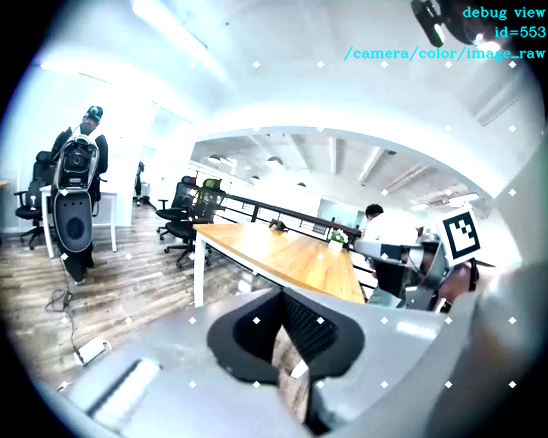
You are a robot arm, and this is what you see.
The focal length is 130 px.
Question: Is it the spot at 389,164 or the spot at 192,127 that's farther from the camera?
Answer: the spot at 389,164

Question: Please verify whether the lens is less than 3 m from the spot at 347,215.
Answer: no

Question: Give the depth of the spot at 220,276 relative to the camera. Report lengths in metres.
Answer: 1.48 m

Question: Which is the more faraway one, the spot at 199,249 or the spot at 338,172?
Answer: the spot at 338,172

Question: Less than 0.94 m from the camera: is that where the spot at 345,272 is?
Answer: yes

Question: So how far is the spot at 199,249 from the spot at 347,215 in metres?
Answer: 7.51 m

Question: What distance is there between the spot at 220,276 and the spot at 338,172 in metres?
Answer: 6.98 m

